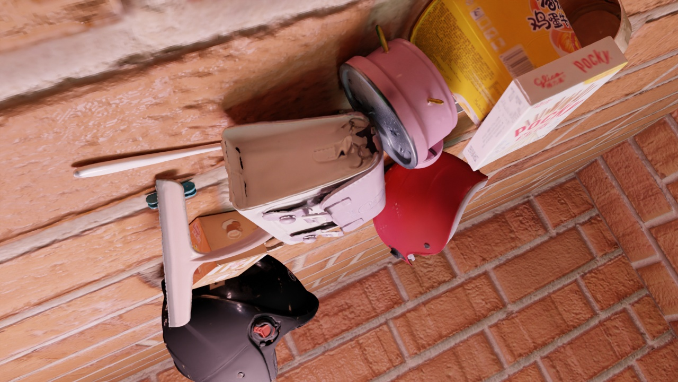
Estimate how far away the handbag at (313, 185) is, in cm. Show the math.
Edges: (227, 177), (383, 177)
Real size ≈ 16.4 cm
Apparent size = 383 − 227 = 156 px
Focal length ≈ 490 px
Distance = focal length × real size ÷ apparent size = 490 × 16.4 ÷ 156 = 51.5 cm
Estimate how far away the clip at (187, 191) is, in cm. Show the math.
Edges: (146, 203), (195, 186)
Real size ≈ 5.8 cm
Apparent size = √((195 − 146)² + (203 − 186)²) = 52 px
Distance = focal length × real size ÷ apparent size = 490 × 5.8 ÷ 52 = 54.7 cm
